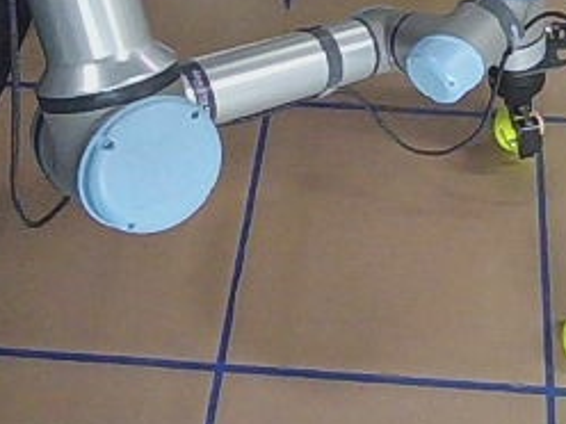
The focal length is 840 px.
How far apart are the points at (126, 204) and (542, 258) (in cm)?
61.4
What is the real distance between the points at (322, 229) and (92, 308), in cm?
30.8
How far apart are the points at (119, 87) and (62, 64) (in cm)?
5.2
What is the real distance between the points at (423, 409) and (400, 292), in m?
0.150
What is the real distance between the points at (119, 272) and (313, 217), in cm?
26.1
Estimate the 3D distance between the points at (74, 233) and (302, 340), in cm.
34.7
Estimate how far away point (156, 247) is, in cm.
111.5
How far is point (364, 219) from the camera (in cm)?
113.5
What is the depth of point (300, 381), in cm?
100.9
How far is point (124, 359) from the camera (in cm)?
102.9
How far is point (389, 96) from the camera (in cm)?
125.8
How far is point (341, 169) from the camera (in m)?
1.183
